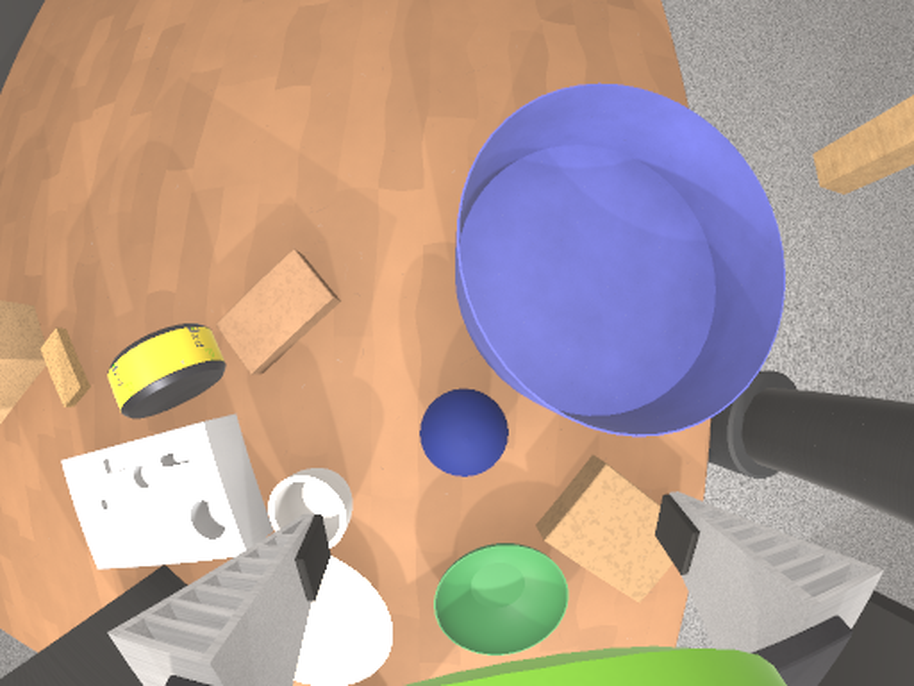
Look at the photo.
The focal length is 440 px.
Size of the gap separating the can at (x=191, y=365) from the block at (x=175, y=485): 0.6 inches
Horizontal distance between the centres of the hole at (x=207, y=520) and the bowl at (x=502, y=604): 8.3 inches
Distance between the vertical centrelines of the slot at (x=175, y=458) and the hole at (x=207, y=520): 1.9 inches
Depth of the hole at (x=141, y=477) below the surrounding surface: 0.4 inches
